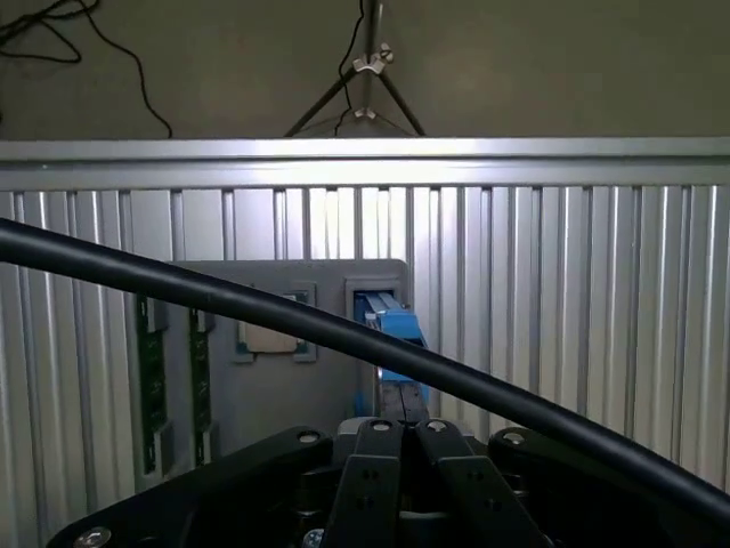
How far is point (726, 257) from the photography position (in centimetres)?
35.9

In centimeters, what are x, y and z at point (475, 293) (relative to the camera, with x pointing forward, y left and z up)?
(35.2, -8.6, -1.2)

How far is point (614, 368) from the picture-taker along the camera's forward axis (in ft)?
1.179

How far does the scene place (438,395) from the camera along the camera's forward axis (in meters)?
0.357

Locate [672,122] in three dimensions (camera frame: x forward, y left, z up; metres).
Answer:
(1.227, -0.851, 0.432)

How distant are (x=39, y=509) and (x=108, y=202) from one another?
25.1cm

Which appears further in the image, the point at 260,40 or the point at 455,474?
the point at 260,40

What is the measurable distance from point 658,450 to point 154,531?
16.24 inches

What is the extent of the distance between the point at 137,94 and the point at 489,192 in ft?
3.692

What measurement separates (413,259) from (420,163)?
7.4 cm

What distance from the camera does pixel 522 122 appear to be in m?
1.215

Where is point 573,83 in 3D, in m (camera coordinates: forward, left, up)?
(1.221, -0.573, 0.535)

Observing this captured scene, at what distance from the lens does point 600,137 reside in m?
0.347

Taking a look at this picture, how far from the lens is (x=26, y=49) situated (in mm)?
1131

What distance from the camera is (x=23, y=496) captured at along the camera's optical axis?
35.3 cm

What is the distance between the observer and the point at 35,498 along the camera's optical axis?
13.90 inches

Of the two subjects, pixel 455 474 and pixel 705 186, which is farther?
pixel 705 186

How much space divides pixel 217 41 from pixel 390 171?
1053mm

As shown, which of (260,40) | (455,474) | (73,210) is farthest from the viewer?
(260,40)

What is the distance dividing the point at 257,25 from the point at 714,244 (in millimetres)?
1168

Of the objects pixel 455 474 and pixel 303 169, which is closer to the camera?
pixel 455 474

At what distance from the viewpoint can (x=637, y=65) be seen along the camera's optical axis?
1227 millimetres

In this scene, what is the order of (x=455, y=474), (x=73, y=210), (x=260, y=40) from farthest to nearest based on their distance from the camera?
(x=260, y=40) > (x=73, y=210) > (x=455, y=474)
